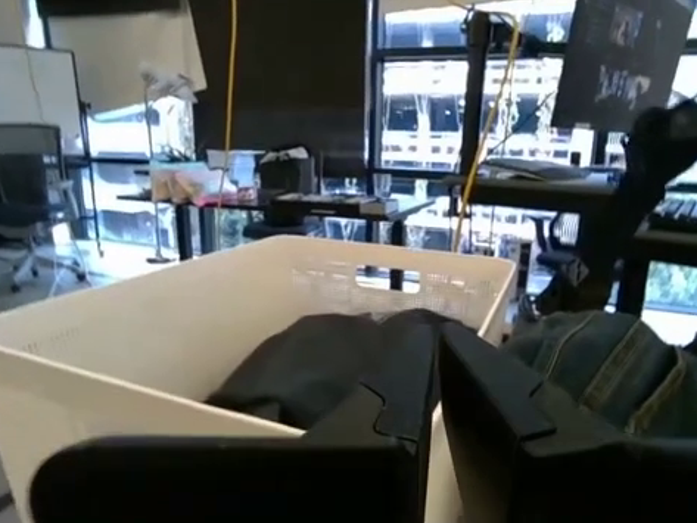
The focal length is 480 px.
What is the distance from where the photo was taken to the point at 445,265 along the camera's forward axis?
0.53 metres

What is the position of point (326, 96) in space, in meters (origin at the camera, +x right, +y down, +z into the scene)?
(-0.160, -1.240, 3.621)

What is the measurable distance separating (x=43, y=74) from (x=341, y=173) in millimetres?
2608

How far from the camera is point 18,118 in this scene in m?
3.96

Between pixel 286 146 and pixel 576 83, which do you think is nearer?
pixel 576 83

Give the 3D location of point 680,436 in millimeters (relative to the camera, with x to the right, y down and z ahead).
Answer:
(225, 119, 303)

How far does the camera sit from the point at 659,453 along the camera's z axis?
32 millimetres

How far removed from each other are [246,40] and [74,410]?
4.02 metres

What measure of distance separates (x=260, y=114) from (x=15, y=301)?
2.18 meters

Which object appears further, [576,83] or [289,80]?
[289,80]

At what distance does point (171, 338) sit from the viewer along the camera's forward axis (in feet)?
1.48

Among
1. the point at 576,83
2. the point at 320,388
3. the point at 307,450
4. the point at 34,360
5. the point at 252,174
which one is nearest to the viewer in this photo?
the point at 307,450

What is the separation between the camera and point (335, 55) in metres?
3.57

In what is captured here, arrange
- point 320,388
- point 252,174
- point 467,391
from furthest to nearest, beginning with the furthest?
point 252,174
point 320,388
point 467,391

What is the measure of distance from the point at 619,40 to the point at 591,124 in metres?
0.21

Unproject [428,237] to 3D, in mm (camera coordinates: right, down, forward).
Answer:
(547, -160, 3231)

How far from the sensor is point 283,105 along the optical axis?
374.6 centimetres

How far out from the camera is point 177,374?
457 mm

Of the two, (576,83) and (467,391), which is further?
(576,83)

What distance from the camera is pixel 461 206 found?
1.21 meters

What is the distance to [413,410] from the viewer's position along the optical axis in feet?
0.21

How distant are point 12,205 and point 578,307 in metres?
4.15

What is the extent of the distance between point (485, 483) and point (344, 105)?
371.4 centimetres
